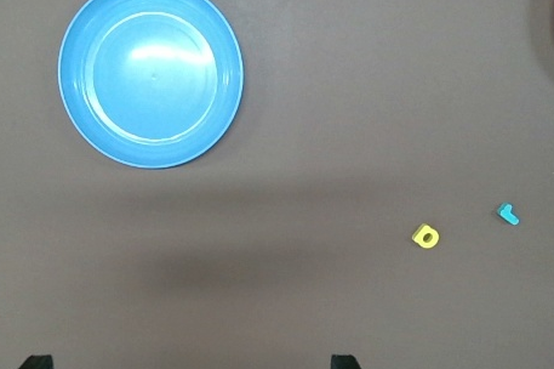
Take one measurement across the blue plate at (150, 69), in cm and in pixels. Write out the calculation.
Physical size: about 19.6 cm
Edge pixels: (58, 73), (241, 73)
Size in pixels = 241 - 58 = 183 px
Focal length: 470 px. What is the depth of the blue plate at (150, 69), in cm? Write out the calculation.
Distance from the camera = focal length * physical size / size in pixels = 470 * 19.6 / 183 = 50.3 cm
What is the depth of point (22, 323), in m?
0.585
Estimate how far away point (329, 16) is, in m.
0.508
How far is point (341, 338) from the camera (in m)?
0.578
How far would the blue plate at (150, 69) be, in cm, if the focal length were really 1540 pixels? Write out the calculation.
Distance from the camera = focal length * physical size / size in pixels = 1540 * 19.6 / 183 = 164.9 cm
